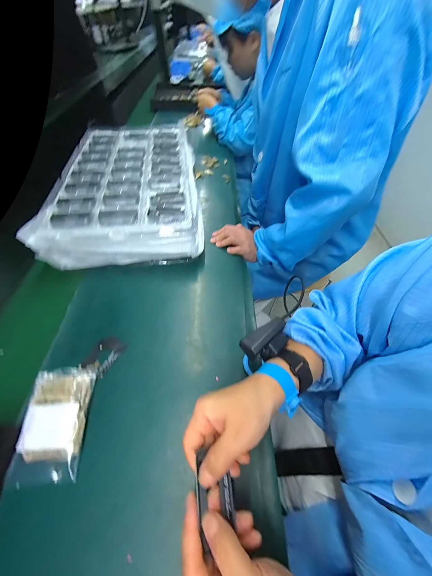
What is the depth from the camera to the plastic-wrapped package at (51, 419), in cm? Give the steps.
Edge pixels: (97, 365), (5, 489)
Actual size across the line of sight: about 21.2 cm
Apparent size = sqrt((97 - 5)^2 + (489 - 365)^2) = 154 px
Focal length: about 210 px
Distance = focal length * actual size / apparent size = 210 * 21.2 / 154 = 28.9 cm
